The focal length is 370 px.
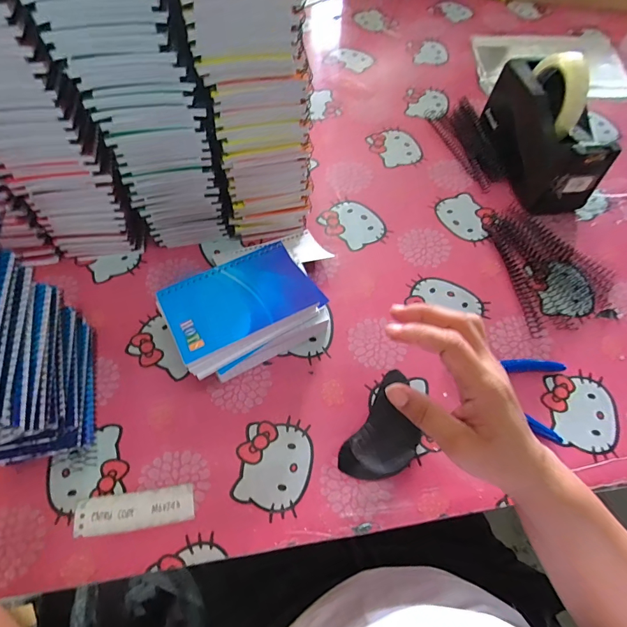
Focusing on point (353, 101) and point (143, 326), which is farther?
point (353, 101)

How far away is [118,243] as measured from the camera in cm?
44.1

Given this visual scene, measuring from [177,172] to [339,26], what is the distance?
58.6cm

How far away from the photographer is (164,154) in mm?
363

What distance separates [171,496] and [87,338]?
0.189m

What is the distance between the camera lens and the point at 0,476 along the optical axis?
0.332 m

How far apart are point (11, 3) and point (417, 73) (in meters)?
0.616

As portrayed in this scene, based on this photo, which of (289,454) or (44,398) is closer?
(44,398)

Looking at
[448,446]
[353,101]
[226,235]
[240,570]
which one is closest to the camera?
[448,446]

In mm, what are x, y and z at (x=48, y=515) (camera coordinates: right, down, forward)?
(-245, 186, 322)

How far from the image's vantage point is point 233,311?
338mm

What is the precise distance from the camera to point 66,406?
12.83 inches

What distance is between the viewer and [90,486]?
0.335 meters

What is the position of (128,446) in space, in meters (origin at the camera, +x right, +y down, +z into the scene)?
(-0.185, 0.132, 0.355)

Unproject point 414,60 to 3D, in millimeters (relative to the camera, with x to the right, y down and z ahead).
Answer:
(179, -454, 699)

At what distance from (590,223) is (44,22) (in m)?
0.621

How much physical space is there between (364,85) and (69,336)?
601 mm

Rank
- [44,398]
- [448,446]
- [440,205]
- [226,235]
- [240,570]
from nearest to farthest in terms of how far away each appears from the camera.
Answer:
[448,446] < [44,398] < [240,570] < [226,235] < [440,205]

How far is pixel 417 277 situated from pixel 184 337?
28.9 centimetres

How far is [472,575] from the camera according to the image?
0.392m

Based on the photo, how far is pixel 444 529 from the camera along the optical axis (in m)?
0.422

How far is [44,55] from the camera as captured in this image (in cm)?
27.7

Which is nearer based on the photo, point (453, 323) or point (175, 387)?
point (453, 323)
